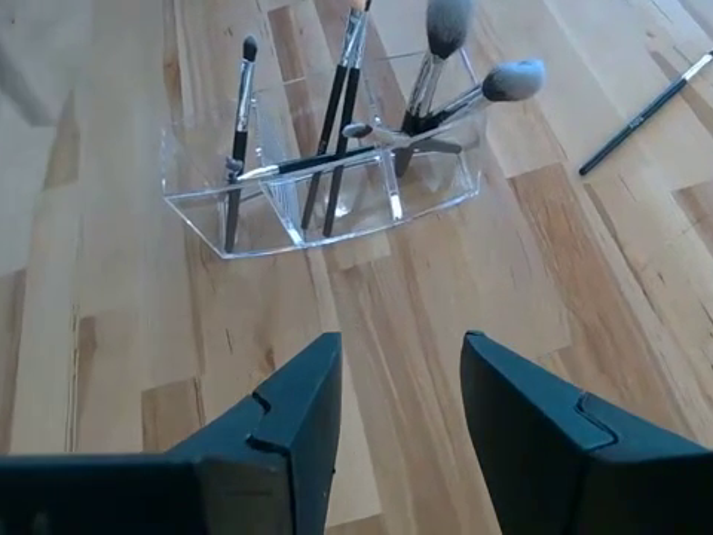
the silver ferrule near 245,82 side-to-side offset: Left by 7.8 cm.
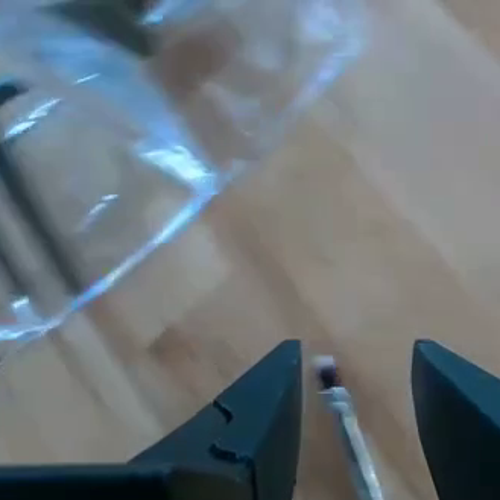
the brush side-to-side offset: Left by 0.6 cm.
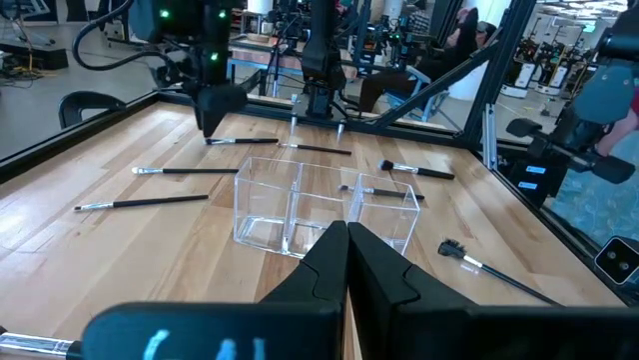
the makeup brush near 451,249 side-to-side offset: Right by 14.5 cm.
